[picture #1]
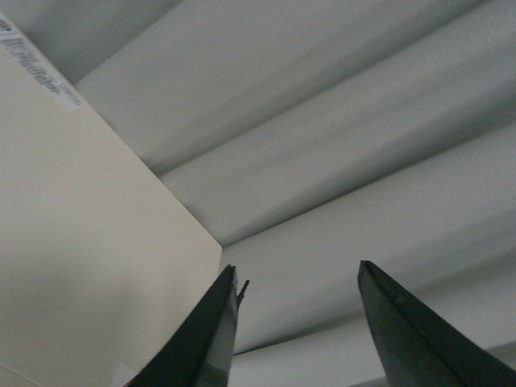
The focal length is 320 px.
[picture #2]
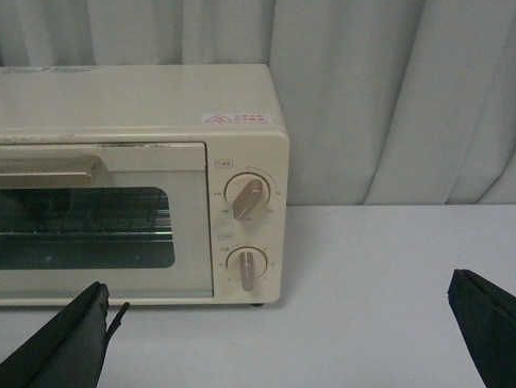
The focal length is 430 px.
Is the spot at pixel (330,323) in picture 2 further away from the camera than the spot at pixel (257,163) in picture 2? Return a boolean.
True

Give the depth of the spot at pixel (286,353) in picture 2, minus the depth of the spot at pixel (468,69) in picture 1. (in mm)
171

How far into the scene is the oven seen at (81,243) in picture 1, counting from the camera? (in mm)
191

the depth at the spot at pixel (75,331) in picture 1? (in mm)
161

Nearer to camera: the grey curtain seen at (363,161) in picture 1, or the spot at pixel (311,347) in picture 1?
grey curtain seen at (363,161) in picture 1

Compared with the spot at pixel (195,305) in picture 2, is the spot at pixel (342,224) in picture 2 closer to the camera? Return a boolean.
False

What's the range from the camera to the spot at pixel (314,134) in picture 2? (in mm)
541

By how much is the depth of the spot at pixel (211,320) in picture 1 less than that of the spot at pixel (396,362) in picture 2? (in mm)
322

